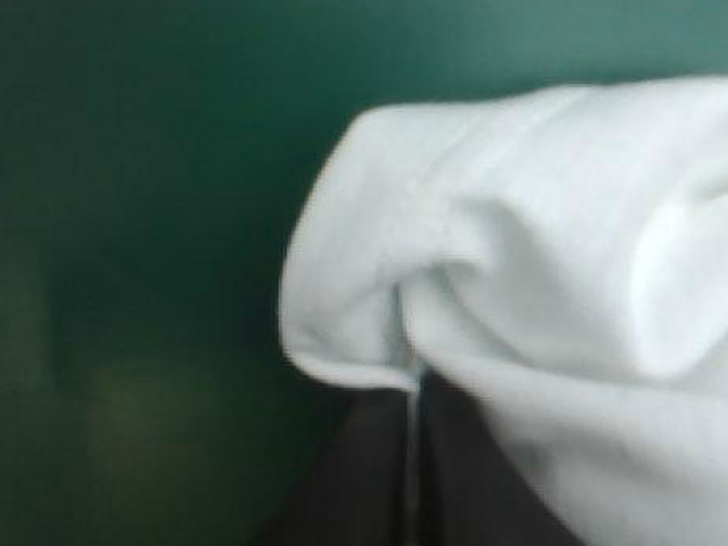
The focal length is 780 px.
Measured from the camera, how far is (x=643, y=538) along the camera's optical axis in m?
0.103

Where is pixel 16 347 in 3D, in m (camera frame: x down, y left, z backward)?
(0.011, 0.052, -0.123)

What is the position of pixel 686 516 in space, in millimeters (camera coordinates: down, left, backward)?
(31, -41, -100)

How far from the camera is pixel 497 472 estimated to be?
89 mm

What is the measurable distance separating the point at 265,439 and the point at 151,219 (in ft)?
0.127

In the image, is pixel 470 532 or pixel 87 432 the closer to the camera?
pixel 470 532

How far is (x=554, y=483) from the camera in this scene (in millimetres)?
106

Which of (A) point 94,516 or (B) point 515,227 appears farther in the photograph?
(A) point 94,516

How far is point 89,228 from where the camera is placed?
0.385ft

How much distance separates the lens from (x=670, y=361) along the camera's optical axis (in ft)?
0.320

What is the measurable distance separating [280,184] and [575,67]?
4.5 centimetres

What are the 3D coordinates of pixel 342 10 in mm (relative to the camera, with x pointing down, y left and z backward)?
(-36, 3, -107)

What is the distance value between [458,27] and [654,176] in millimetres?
34

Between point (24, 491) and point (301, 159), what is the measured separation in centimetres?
6.9

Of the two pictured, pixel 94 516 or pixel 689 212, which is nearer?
pixel 689 212

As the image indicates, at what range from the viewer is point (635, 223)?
0.096 metres

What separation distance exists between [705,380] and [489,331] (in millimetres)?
28

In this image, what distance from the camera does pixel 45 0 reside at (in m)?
0.108

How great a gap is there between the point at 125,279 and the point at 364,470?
51 millimetres

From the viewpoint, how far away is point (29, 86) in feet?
0.367

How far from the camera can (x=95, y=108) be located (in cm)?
11.2
